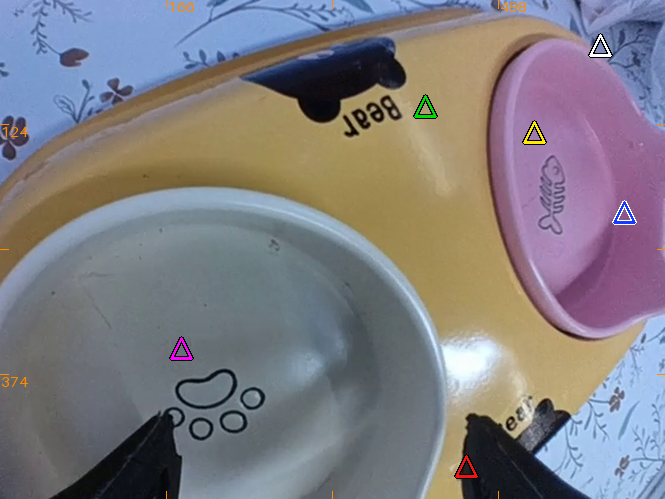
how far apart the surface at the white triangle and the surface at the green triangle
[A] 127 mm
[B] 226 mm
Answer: [B]
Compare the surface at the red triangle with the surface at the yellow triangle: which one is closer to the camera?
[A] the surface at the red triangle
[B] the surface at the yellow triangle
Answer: [A]
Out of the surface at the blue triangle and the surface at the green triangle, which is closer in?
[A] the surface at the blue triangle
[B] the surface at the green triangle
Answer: [B]
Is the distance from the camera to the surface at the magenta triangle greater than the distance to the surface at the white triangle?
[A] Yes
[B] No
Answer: [B]
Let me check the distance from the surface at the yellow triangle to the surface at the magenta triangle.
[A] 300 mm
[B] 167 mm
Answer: [B]
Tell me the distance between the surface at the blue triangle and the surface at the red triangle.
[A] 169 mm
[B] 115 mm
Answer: [A]
